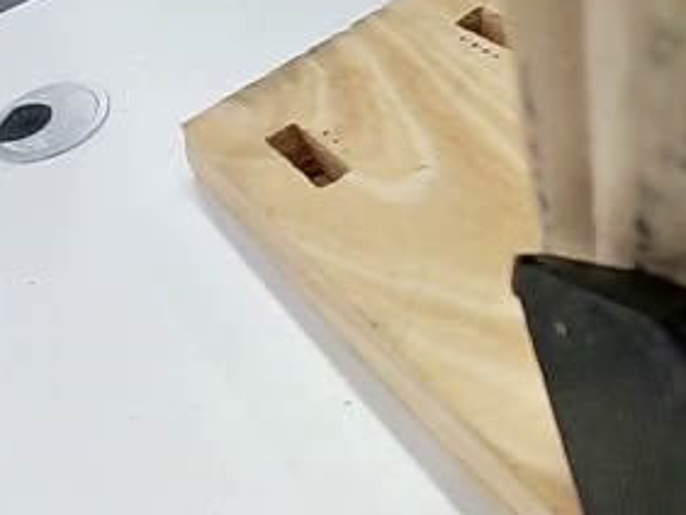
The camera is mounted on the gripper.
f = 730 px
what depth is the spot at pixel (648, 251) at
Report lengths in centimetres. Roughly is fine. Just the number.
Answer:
9
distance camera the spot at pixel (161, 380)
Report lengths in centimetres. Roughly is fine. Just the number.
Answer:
24
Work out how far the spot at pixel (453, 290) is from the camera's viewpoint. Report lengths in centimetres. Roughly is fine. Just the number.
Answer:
23
